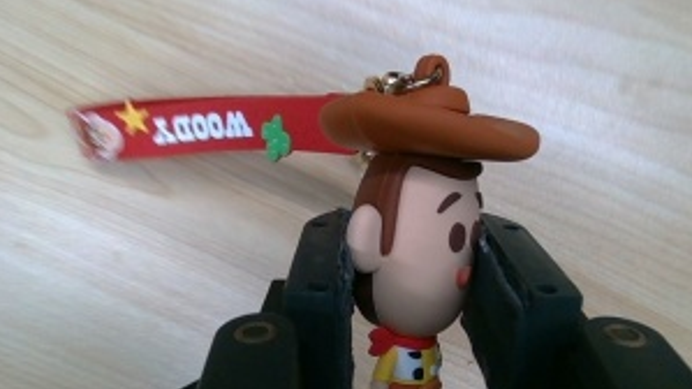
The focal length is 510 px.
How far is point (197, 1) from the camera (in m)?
0.180
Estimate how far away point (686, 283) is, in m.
0.192
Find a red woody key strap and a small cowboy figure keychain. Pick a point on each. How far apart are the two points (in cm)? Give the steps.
Red woody key strap: at (197, 126), depth ≈ 16.4 cm
Small cowboy figure keychain: at (406, 121), depth ≈ 8.7 cm
Offset in the image plane ≈ 6.4 cm
Depth offset = 16.4 − 8.7 = 7.7 cm
Straight-line distance = √(offset in the image plane² + depth offset²) = √(6.4² + 7.7²) = 10.0 cm
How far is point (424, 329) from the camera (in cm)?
9.3
